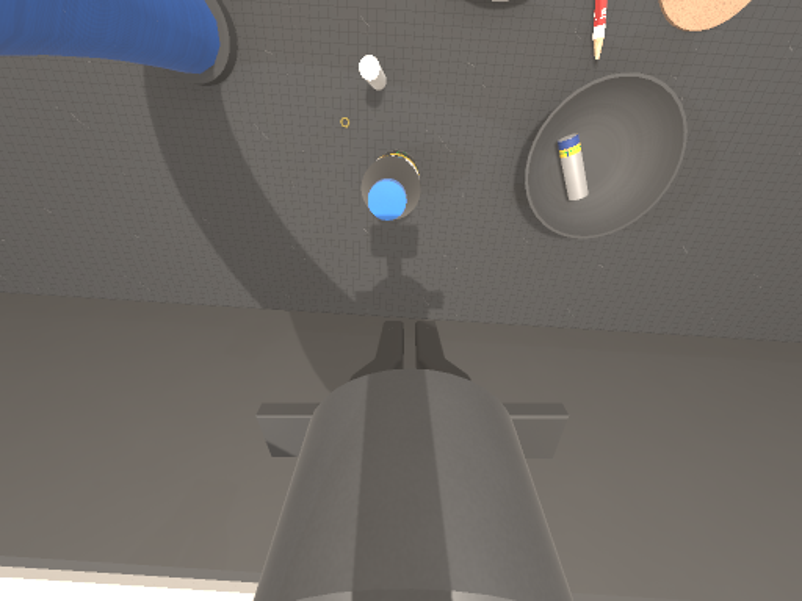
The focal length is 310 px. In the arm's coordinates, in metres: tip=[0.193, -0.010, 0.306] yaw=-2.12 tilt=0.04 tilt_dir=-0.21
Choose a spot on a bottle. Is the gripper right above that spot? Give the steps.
Bottle: at (389, 190)
Where the gripper would land: (411, 205)
Error right in the image ≈ -0.016 m
Error up in the image ≈ 0.045 m
Image right, in the arm's axes = (cos(yaw), sin(yaw)) = (cos(-2.12), sin(-2.12)) = (-0.522, -0.853)
Image up, in the arm's axes = (-sin(yaw), cos(yaw)) = (0.853, -0.522)
Move = error right × image right + error up × image up = -0.016 × (-0.522, -0.853) + 0.045 × (0.853, -0.522) = (0.047, -0.010) m
Target = tip + move = (0.193, -0.010) + (0.047, -0.010) = (0.240, -0.020) m
Distance to move = √(0.047² + (-0.010)²) = 0.048 m
Lined up (within 0.02 m)? 0.048 ≥ 0.02, so no
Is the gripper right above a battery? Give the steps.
Battery: at (572, 166)
Where the gripper would land: (411, 205)
Error right in the image ≈ 0.183 m
Error up in the image ≈ 0.045 m
Image right, in the arm's axes = (cos(yaw), sin(yaw)) = (cos(-2.12), sin(-2.12)) = (-0.522, -0.853)
Image up, in the arm's axes = (-sin(yaw), cos(yaw)) = (0.853, -0.522)
Move = error right × image right + error up × image up = 0.183 × (-0.522, -0.853) + 0.045 × (0.853, -0.522) = (-0.057, -0.180) m
Target = tip + move = (0.193, -0.010) + (-0.057, -0.180) = (0.136, -0.190) m
Distance to move = √((-0.057)² + (-0.180)²) = 0.189 m
Lined up (within 0.02 m)? 0.189 ≥ 0.02, so no
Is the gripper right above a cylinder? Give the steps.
Cylinder: at (372, 72)
Where the gripper would land: (411, 205)
Error right in the image ≈ -0.033 m
Error up in the image ≈ 0.131 m
Image right, in the arm's axes = (cos(yaw), sin(yaw)) = (cos(-2.12), sin(-2.12)) = (-0.522, -0.853)
Image up, in the arm's axes = (-sin(yaw), cos(yaw)) = (0.853, -0.522)
Move = error right × image right + error up × image up = -0.033 × (-0.522, -0.853) + 0.131 × (0.853, -0.522) = (0.129, -0.040) m
Target = tip + move = (0.193, -0.010) + (0.129, -0.040) = (0.322, -0.050) m
Distance to move = √(0.129² + (-0.040)²) = 0.135 m
Lined up (within 0.02 m)? 0.135 ≥ 0.02, so no
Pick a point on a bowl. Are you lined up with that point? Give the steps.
Bowl: at (614, 152)
Where the gripper would land: (411, 205)
Error right in the image ≈ 0.238 m
Error up in the image ≈ 0.058 m
Image right, in the arm's axes = (cos(yaw), sin(yaw)) = (cos(-2.12), sin(-2.12)) = (-0.522, -0.853)
Image up, in the arm's axes = (-sin(yaw), cos(yaw)) = (0.853, -0.522)
Move = error right × image right + error up × image up = 0.238 × (-0.522, -0.853) + 0.058 × (0.853, -0.522) = (-0.075, -0.233) m
Target = tip + move = (0.193, -0.010) + (-0.075, -0.233) = (0.118, -0.243) m
Distance to move = √((-0.075)² + (-0.233)²) = 0.245 m
Lined up (within 0.02 m)? 0.245 ≥ 0.02, so no
